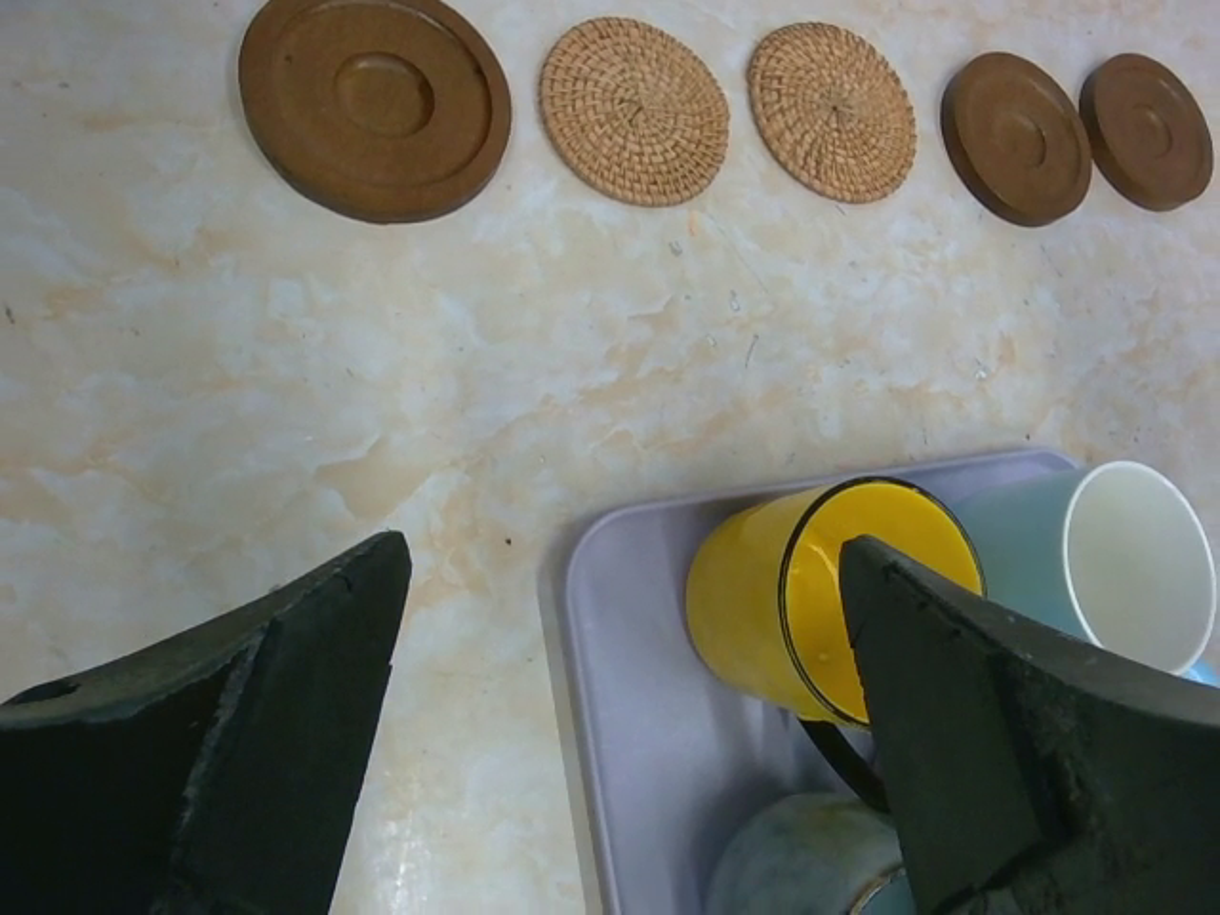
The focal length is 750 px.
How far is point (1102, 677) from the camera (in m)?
0.078
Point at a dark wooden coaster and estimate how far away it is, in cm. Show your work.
Location: (374, 100)
Opposite edges: (244, 111), (509, 111)
Apparent span = 509 − 244 = 265 px
Physical span ≈ 10.7 cm
Depth = focal length × physical span / apparent span = 750 × 10.7 / 265 = 30.3 cm
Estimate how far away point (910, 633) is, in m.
0.113
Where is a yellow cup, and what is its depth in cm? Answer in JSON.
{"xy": [765, 605], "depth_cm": 24.9}
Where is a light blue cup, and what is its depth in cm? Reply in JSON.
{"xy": [1098, 553], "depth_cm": 31.9}
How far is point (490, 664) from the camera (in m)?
0.290
